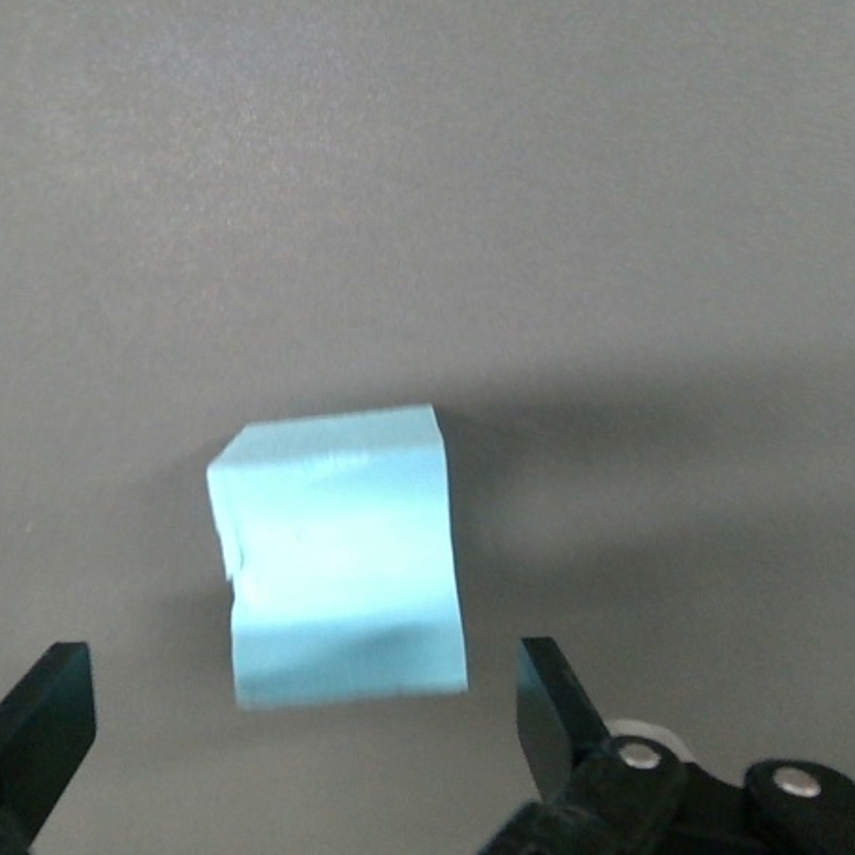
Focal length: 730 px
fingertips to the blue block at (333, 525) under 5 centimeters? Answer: yes
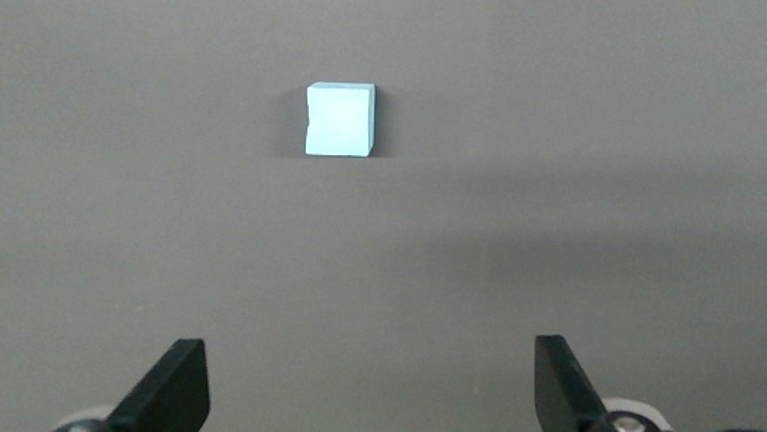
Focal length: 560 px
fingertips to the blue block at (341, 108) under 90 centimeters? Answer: yes
